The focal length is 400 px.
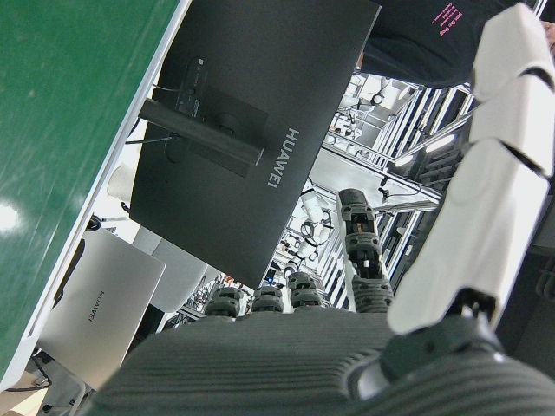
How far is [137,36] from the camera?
272 millimetres

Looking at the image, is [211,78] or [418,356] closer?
[418,356]

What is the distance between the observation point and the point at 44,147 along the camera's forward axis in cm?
23.8

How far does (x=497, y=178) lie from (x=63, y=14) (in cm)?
22.5

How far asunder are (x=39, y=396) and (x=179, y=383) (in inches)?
35.72

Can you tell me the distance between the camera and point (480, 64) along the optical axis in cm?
8.6

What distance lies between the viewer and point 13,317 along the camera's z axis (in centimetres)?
27.5

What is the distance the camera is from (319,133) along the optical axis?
65.4cm

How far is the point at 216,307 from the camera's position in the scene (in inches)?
7.12

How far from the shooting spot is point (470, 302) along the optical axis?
70 mm

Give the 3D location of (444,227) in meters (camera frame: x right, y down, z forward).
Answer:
(0.032, 0.003, 0.077)

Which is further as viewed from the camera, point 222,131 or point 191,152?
point 191,152

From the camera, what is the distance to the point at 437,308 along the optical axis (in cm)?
7.2

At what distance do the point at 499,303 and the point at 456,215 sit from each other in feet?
0.056

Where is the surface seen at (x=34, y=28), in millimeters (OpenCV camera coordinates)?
(-120, -90, 195)

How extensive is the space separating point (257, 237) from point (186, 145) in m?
0.211

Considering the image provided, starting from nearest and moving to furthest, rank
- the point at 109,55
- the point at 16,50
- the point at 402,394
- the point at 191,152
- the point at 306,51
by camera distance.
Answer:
the point at 402,394, the point at 16,50, the point at 109,55, the point at 306,51, the point at 191,152

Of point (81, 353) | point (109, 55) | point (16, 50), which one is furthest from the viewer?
point (81, 353)

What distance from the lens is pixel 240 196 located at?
28.56 inches

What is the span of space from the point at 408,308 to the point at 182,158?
2.313ft

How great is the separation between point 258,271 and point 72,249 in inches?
18.52

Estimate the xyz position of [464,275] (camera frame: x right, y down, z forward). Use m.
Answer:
(0.033, 0.011, 0.070)

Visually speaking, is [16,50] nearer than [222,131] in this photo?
Yes
